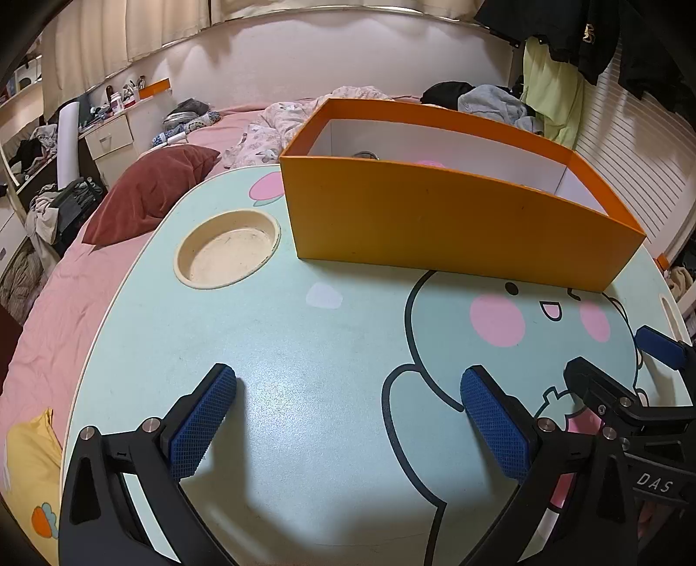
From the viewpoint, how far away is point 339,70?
1001 mm

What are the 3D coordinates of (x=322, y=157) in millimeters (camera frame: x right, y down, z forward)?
(-11, -61, 110)

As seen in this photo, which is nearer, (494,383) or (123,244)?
(494,383)

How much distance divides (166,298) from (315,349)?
103 millimetres

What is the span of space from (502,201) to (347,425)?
12.9 cm

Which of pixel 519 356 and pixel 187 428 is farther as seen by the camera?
pixel 519 356

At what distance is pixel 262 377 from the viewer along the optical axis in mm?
115

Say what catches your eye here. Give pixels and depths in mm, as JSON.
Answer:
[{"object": "red pillow", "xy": [147, 191], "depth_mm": 549}, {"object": "mint cartoon table", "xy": [305, 392], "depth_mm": 111}, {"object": "orange box", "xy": [452, 226], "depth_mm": 132}]

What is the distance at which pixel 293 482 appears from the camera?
0.281 ft

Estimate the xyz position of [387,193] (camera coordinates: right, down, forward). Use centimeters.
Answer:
(1.9, -4.7, 12.2)

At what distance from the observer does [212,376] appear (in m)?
0.092

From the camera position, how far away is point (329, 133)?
0.201m

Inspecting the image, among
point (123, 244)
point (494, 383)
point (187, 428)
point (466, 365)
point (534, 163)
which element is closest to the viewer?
point (187, 428)

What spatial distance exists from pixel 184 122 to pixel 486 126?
4.871 feet

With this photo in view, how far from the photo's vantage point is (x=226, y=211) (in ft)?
0.637

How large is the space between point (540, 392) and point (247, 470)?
143mm

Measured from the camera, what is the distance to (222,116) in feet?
3.623

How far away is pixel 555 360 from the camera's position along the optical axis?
115 mm
